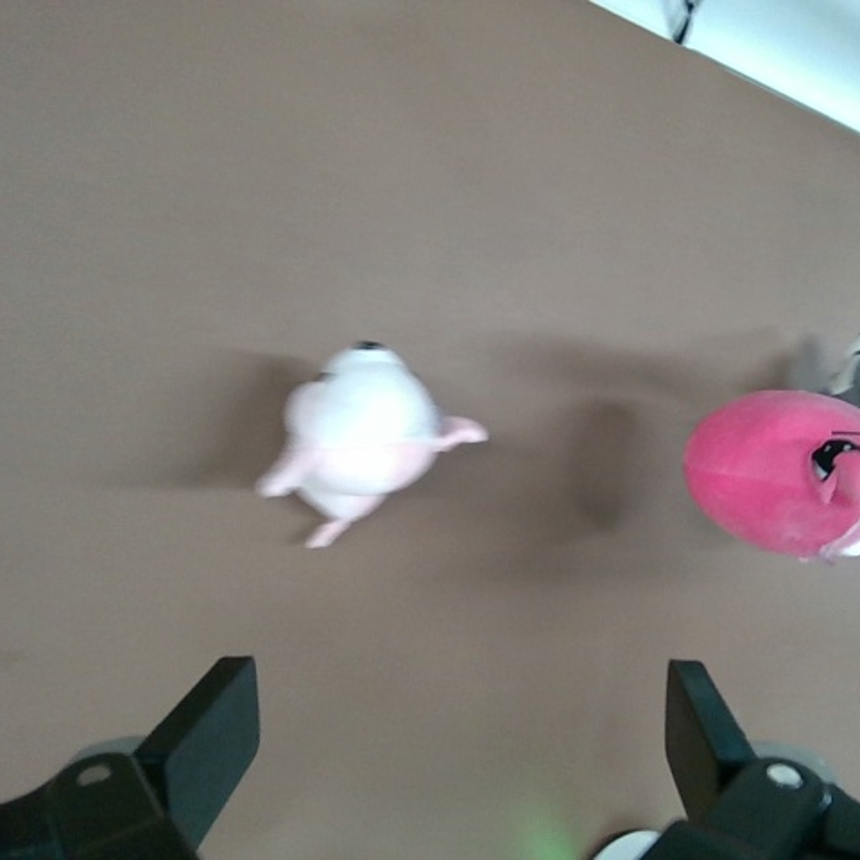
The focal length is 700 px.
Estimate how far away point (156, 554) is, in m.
0.575
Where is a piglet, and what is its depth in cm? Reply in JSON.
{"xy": [357, 441], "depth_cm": 48.0}
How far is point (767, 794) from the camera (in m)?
0.100
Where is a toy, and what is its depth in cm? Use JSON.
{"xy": [789, 475], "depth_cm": 57.9}
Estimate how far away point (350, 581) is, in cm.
65.4
